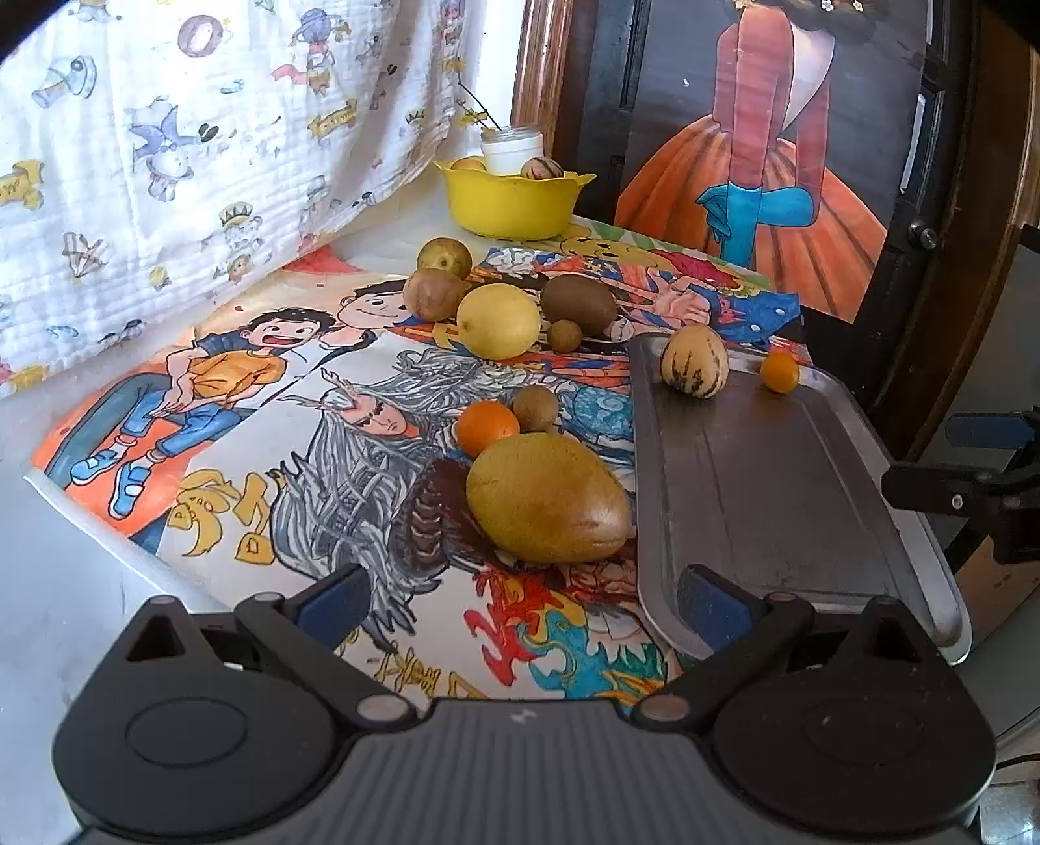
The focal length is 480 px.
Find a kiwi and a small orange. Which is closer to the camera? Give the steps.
Kiwi: pixel (583, 300), depth ~ 37.1 cm
Small orange: pixel (489, 420), depth ~ 24.3 cm
Compare the depths: 24.3 < 37.1
Answer: small orange
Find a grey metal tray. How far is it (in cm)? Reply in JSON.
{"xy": [756, 485], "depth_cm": 26.4}
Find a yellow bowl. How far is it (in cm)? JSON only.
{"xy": [493, 207], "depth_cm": 54.7}
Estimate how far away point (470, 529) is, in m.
0.21
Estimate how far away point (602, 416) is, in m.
0.30
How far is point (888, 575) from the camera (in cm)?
21.2
